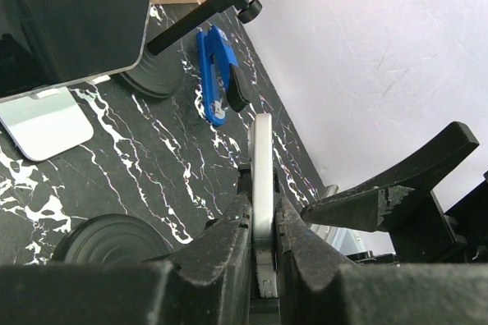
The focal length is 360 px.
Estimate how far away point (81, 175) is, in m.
0.315
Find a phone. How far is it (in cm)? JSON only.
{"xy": [48, 32], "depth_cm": 22.8}
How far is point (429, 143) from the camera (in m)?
0.236
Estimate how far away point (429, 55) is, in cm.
60.4
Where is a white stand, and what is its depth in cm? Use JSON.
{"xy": [46, 124], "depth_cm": 29.5}
